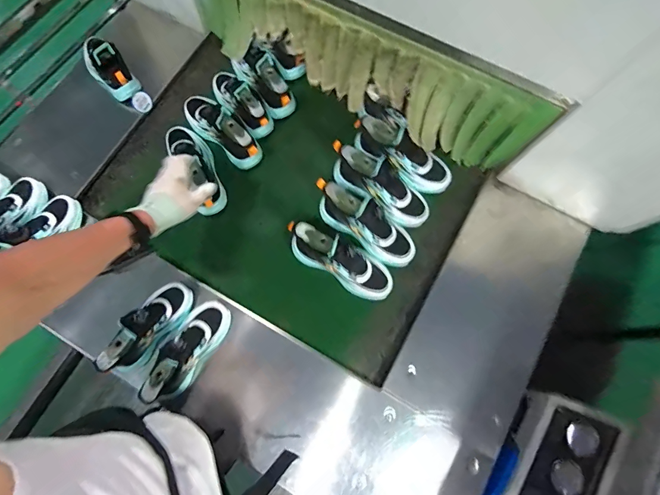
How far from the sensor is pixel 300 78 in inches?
35.47

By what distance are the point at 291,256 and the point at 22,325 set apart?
534mm

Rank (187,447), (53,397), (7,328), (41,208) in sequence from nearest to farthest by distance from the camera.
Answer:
(7,328), (187,447), (41,208), (53,397)

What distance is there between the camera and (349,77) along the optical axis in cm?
81.0

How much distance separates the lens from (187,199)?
604mm

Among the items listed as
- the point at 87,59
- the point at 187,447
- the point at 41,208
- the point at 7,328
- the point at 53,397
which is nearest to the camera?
the point at 7,328

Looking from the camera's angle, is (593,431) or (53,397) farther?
(53,397)

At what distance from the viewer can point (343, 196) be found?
0.761 m

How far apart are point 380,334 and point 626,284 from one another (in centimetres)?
90.9

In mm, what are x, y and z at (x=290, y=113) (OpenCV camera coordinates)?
(-101, -325, 884)

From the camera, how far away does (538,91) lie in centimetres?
64.4

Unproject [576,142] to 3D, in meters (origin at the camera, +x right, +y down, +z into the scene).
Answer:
(0.430, -0.185, 0.685)

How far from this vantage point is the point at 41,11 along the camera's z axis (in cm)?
100.4

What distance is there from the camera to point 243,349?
132.1cm

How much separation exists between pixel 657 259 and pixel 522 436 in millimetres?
1353

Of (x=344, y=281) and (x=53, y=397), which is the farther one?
(x=53, y=397)

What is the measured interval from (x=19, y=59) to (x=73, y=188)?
556 millimetres

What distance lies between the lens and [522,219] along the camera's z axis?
0.812 m

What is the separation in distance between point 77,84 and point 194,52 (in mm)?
293

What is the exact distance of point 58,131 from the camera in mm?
801

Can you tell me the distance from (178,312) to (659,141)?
0.862 meters

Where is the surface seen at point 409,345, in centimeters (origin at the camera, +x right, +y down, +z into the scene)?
(16.0, 20.1, 76.4)

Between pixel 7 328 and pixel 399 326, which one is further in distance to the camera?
pixel 399 326
